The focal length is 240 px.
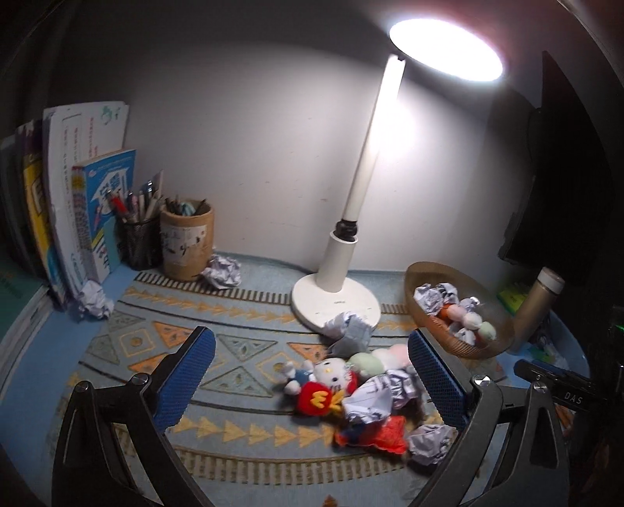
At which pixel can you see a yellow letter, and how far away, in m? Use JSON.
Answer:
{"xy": [315, 398], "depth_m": 0.222}

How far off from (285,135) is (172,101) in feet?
0.724

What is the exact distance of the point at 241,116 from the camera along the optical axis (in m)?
0.336

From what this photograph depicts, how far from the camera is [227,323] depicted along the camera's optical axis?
1.071 feet

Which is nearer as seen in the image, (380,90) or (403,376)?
(403,376)

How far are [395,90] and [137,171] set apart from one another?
464 millimetres

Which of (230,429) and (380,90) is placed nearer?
(230,429)

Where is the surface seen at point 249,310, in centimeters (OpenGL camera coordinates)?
(-9.3, -7.9, -36.0)

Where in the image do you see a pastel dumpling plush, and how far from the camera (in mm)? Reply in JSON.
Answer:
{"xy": [374, 360], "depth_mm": 282}

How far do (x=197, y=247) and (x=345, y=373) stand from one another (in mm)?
286

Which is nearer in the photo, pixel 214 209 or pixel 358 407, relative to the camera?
pixel 358 407

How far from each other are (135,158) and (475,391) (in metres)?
0.533

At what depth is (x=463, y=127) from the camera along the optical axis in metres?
0.355

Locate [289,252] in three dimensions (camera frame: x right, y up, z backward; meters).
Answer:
(-0.040, 0.016, -0.470)

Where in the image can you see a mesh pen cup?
(140, 241)

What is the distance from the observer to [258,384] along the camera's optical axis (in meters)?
0.255

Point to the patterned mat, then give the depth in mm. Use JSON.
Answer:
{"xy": [242, 311], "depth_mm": 355}

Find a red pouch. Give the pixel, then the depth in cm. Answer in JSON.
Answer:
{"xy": [378, 432], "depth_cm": 20.2}

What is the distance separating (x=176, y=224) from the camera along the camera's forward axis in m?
0.321

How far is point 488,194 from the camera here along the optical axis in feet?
1.415

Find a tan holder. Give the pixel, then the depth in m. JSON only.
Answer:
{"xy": [187, 241], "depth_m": 0.341}

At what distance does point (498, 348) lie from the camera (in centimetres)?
30.3

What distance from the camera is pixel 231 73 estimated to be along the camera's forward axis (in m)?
0.294
